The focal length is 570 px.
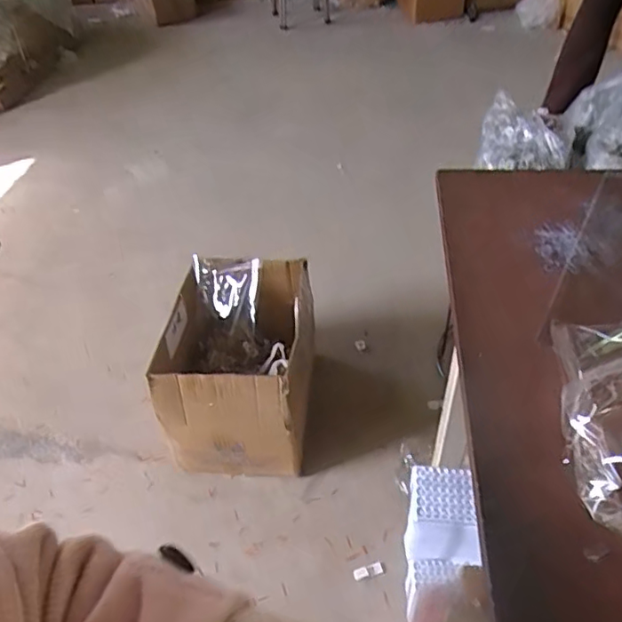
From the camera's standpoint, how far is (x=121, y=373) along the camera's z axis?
1.457 m

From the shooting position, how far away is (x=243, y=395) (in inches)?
42.51

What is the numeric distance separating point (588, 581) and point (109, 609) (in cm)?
30.3

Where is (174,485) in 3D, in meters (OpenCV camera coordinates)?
(-0.295, 0.377, 1.230)

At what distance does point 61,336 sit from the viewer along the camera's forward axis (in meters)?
1.611

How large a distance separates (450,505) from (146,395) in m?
0.807

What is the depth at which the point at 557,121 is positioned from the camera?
175.0cm

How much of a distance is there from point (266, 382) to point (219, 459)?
0.250 metres

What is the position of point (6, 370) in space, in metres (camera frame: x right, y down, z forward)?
(-0.778, 0.151, 1.456)

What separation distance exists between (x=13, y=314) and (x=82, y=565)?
1495 millimetres

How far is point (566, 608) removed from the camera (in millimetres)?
370

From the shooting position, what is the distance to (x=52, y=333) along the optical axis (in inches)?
63.24

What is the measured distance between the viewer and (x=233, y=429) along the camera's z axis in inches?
44.27

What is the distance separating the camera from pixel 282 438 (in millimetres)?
1132

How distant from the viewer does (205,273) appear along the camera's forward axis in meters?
1.276

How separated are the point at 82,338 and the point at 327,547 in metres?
0.919

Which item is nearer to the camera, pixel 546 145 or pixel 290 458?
pixel 290 458

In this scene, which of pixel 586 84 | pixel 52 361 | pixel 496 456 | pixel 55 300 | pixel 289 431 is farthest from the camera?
pixel 586 84

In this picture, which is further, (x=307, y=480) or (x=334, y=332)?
(x=334, y=332)

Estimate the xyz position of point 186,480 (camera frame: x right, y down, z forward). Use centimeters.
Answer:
(-27.0, 36.6, 123.2)

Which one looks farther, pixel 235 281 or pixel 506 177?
pixel 235 281

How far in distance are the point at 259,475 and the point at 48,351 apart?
0.738m

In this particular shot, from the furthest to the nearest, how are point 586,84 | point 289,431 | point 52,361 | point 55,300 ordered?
1. point 586,84
2. point 55,300
3. point 52,361
4. point 289,431
